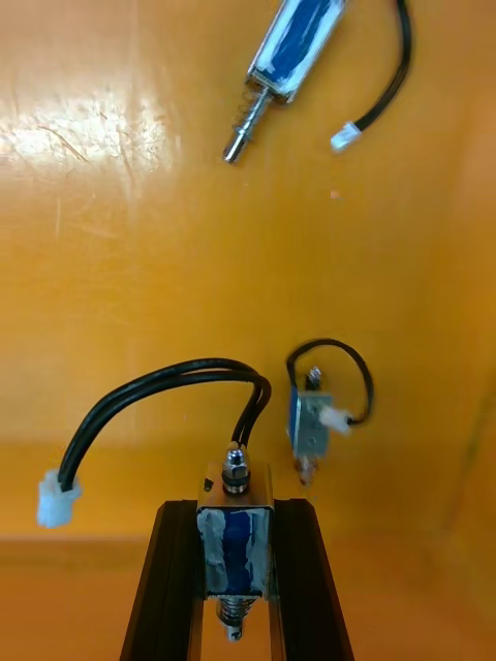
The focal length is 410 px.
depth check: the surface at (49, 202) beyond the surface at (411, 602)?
Nope
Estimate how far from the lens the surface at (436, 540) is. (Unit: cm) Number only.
19.8
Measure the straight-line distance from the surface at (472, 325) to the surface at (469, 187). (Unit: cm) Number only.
5.5
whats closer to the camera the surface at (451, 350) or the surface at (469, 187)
surface at (469, 187)
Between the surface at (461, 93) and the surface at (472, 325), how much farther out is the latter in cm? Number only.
3.0
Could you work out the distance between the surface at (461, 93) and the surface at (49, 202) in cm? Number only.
14.0
